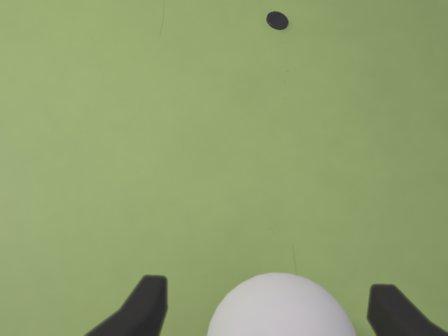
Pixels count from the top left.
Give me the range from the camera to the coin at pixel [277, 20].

About 30.0 centimeters.

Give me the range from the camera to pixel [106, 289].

About 19.2 centimeters.

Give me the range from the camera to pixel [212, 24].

About 28.6 centimeters.

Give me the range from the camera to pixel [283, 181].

About 24.1 centimeters.

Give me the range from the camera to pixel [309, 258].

About 22.3 centimeters.

